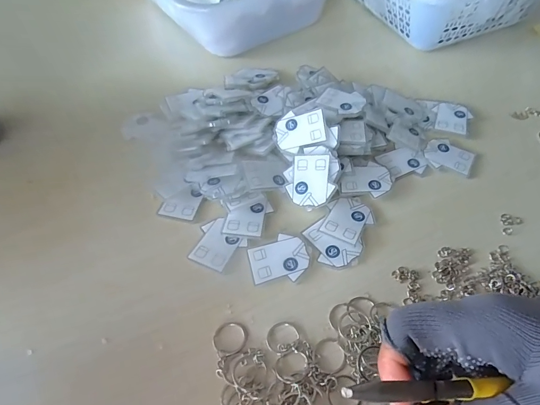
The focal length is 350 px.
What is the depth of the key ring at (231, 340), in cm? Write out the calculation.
Edges: (212, 339), (248, 339)
True span ≈ 2.7 cm
Apparent span = 248 - 212 = 36 px
Depth = focal length × true span / apparent span = 350 × 2.7 / 36 = 26.3 cm
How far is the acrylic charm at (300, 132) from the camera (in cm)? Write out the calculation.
Edges: (276, 136), (325, 123)
True span ≈ 5.0 cm
Apparent span = √((325 - 276)² + (136 - 123)²) = 51 px
Depth = focal length × true span / apparent span = 350 × 5.0 / 51 = 34.3 cm
